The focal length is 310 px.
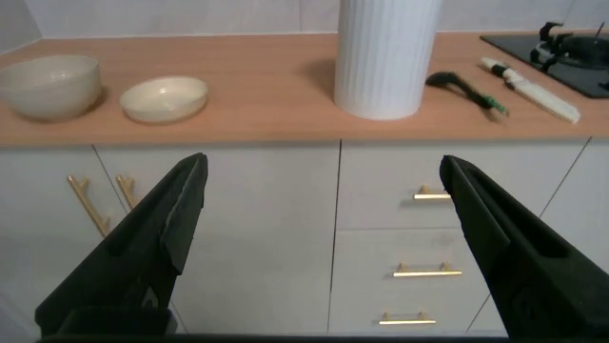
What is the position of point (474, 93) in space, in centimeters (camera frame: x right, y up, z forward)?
(27.9, 12.7, 51.0)

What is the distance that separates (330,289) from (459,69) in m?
0.562

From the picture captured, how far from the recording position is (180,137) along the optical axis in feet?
1.475

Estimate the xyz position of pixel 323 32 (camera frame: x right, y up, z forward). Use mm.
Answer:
(54, 398, 894)

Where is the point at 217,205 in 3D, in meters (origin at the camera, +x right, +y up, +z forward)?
(-0.156, -0.061, 0.559)

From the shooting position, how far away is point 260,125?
45.9cm

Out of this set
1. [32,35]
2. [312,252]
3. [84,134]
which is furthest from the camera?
[32,35]

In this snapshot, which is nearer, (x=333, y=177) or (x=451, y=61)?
(x=333, y=177)

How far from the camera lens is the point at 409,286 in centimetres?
72.7

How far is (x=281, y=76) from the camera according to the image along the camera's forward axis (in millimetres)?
611

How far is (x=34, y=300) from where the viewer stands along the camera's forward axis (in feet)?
2.672

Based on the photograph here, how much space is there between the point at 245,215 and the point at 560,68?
0.707m

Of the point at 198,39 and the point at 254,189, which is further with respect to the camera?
the point at 198,39

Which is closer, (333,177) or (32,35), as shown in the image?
(333,177)

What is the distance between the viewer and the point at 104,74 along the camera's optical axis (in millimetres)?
651

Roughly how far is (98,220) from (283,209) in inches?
13.50

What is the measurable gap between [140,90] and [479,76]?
62.5cm

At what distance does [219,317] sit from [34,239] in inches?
18.55

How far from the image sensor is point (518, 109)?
49.6cm

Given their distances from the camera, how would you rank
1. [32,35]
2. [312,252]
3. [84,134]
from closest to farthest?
[84,134]
[312,252]
[32,35]

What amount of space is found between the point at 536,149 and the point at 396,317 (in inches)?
21.75

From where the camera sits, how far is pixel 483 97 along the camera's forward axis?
49.7cm

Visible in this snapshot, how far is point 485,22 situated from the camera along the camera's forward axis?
87.6cm
